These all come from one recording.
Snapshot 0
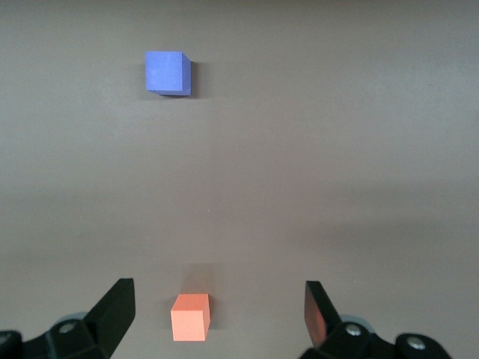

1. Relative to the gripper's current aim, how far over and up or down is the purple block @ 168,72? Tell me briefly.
Translate 10.3 centimeters left and 19.6 centimeters up.
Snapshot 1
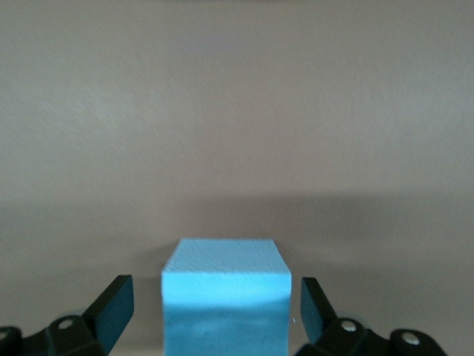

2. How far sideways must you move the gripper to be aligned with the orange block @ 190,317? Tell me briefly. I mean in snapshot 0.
Best guess: 8.0 centimeters left.
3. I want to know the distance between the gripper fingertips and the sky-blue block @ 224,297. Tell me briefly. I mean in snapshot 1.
Close to 3.5 centimeters.
